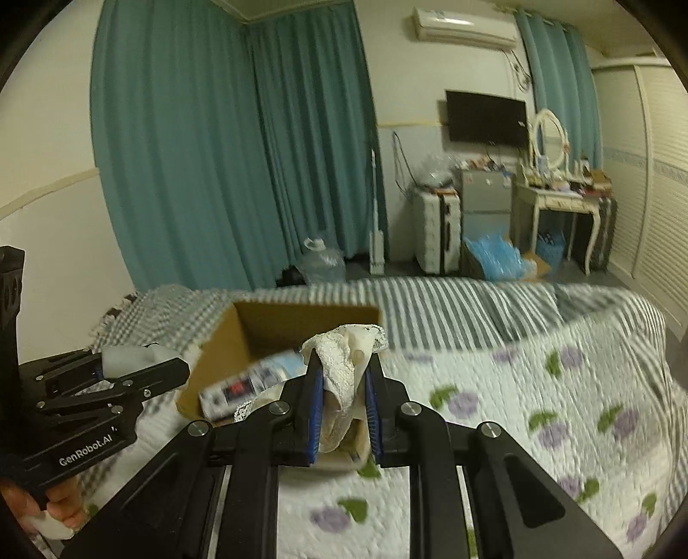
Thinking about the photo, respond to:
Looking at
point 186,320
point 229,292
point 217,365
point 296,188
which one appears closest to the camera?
point 217,365

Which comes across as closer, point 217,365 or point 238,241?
point 217,365

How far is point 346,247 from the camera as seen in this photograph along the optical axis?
2294mm

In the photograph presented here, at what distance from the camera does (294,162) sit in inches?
77.97

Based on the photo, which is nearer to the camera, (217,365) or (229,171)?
(217,365)

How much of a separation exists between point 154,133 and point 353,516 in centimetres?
136.5

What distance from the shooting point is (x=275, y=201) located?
209.3 centimetres

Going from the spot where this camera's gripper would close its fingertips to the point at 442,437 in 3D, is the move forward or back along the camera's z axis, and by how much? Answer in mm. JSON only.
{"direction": "back", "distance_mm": 70}

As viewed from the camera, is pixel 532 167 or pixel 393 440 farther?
pixel 532 167

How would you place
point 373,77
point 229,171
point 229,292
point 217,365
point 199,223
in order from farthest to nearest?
point 373,77 > point 229,171 > point 199,223 > point 229,292 > point 217,365

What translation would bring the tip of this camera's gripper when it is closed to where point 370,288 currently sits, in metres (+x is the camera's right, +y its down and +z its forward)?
(0.056, -0.038, 0.431)

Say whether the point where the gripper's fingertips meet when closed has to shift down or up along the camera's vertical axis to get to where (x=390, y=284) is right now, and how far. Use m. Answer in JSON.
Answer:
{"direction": "up", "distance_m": 0.046}

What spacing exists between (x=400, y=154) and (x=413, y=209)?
0.452m

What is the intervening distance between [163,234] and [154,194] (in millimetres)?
186

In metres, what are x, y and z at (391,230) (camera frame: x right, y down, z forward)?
(0.394, -0.488, 2.145)

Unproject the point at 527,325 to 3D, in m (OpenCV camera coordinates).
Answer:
(0.325, 0.064, 0.383)

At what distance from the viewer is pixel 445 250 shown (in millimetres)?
1739

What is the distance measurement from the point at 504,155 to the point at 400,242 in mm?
1195

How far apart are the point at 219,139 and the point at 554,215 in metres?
2.600

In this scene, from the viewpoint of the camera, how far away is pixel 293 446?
0.202ft

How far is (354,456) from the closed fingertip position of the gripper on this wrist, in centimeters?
14.6

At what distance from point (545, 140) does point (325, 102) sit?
1854 mm

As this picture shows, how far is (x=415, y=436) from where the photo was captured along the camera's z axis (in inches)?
2.50

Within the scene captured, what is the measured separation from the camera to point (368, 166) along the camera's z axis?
1980 millimetres

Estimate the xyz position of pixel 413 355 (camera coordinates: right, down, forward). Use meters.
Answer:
(0.105, 0.101, 0.385)

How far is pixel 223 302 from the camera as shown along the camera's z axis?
61.8 cm

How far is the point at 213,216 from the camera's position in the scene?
128.3cm
